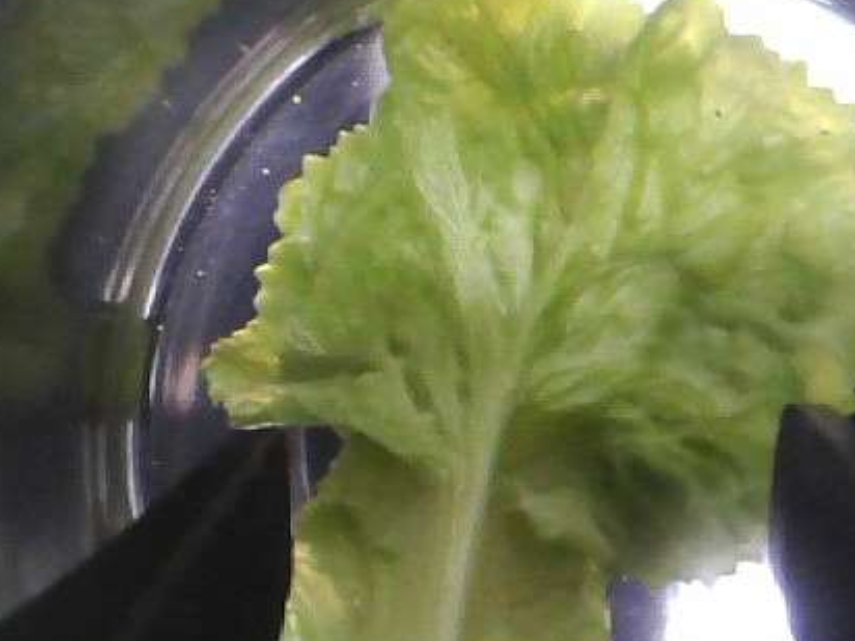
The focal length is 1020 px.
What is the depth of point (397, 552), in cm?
12.8
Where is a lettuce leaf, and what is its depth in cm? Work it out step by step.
Position in the image: (571, 249)
Edges: (280, 232), (728, 568)
Size in pixels = sqrt((728 - 280)**2 + (568 - 232)**2) = 560 px
Real size ~ 7.7 cm
Depth = focal length * real size / size in pixels = 1020 * 7.7 / 560 = 14.0 cm
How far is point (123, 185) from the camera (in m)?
0.17
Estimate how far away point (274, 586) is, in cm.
11.1
